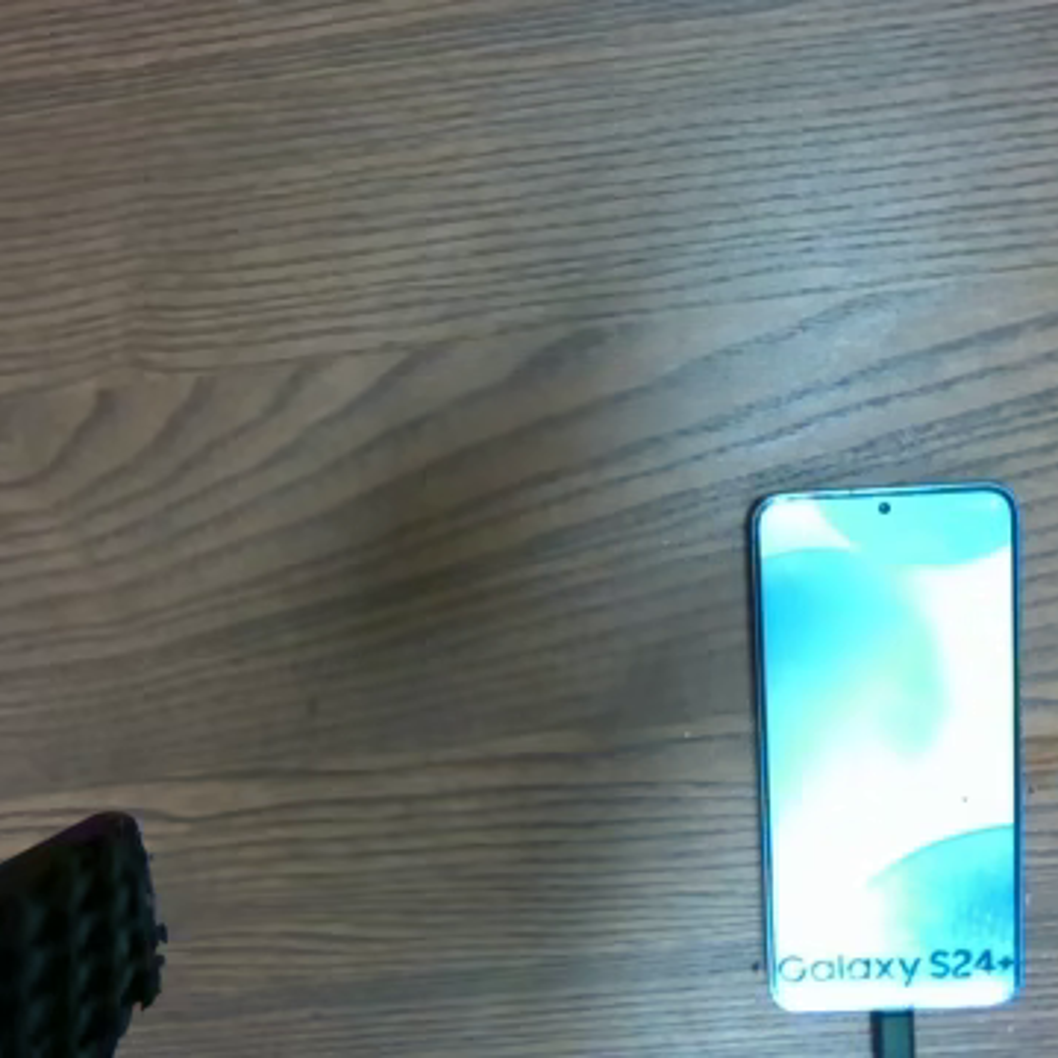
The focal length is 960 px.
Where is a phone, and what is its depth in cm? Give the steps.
Pixel: (886, 562)
Endpoints: (762, 754), (1017, 743)
Size in the image = √((1017 - 762)² + (754 - 743)²) = 255 px
True size ≈ 7.4 cm
Depth = focal length · true size / size in the image = 960 · 7.4 / 255 = 27.9 cm
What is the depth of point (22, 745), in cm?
29.6
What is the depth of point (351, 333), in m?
0.278
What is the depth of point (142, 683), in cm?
29.2
